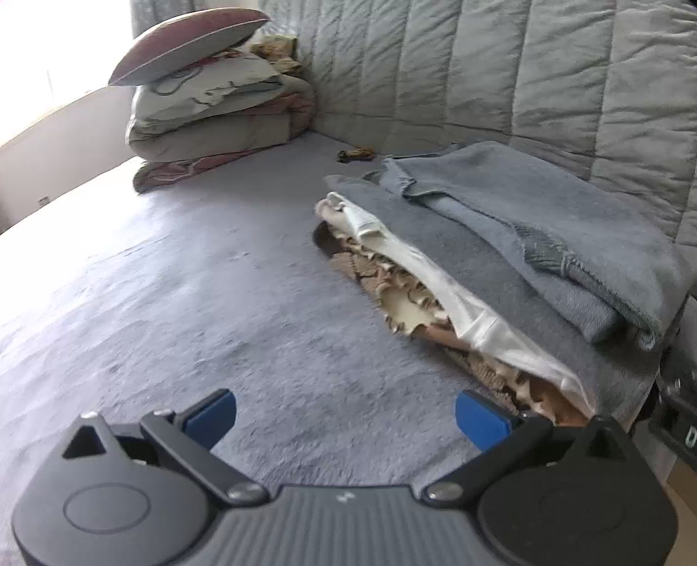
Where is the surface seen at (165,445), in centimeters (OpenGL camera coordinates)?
(-4.3, -3.7, -6.6)

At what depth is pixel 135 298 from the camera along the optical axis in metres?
0.402

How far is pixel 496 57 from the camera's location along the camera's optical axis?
403mm

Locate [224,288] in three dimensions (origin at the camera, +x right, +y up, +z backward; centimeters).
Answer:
(-15.0, -0.5, -39.7)

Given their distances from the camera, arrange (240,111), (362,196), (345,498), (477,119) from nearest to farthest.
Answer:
(345,498), (362,196), (477,119), (240,111)

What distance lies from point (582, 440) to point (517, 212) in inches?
9.49

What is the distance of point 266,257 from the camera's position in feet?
1.428

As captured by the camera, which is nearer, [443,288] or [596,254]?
[596,254]

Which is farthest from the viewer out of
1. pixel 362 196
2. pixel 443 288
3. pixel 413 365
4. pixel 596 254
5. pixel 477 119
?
pixel 477 119

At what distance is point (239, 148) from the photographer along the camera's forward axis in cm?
82.4

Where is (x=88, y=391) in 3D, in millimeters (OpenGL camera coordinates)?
(-287, -112, -282)

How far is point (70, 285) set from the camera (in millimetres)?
465

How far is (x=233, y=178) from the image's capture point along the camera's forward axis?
70.5 cm

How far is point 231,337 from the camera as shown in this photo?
33.1cm

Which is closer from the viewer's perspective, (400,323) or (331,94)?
(400,323)

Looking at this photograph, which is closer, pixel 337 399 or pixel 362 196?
pixel 337 399

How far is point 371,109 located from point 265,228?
15.99 inches

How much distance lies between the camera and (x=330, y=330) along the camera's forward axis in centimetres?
32.5

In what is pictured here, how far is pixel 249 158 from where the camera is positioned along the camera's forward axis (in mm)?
817

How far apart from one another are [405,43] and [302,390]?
64.9 centimetres

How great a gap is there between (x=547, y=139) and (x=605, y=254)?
0.292 meters

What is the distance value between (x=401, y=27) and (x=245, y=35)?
39.1cm

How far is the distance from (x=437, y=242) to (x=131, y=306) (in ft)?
1.270
